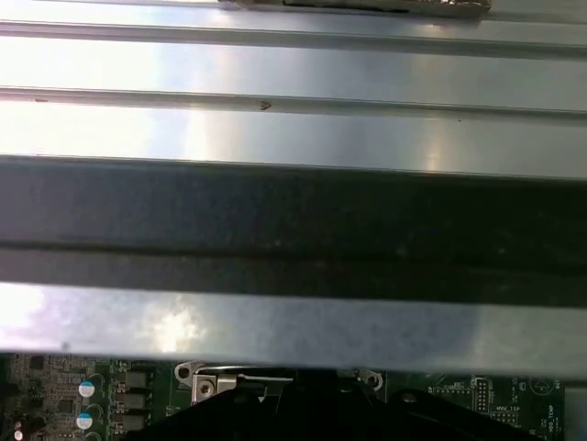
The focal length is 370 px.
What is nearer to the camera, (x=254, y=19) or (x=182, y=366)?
(x=182, y=366)

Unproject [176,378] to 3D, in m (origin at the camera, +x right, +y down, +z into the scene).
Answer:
(-0.057, 0.076, 0.179)

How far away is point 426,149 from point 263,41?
0.376ft

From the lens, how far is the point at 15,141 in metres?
0.21

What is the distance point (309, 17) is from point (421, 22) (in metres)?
0.07

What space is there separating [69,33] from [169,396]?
0.686ft

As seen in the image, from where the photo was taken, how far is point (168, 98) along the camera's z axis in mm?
211

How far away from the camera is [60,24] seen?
8.17 inches

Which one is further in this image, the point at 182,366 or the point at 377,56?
the point at 377,56

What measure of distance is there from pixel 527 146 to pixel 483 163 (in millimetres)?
28

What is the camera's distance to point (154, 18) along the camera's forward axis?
0.21 meters

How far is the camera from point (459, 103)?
0.21 metres

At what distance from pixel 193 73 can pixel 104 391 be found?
177mm

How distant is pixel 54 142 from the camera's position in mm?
211

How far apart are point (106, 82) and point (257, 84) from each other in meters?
0.09

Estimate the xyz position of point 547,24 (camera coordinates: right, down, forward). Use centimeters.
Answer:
(15.0, -11.7, 21.1)

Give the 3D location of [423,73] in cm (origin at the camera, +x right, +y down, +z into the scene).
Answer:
(7.7, -8.8, 21.1)

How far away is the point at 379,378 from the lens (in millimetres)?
180

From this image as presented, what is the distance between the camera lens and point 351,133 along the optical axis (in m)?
0.21

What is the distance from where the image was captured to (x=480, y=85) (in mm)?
209
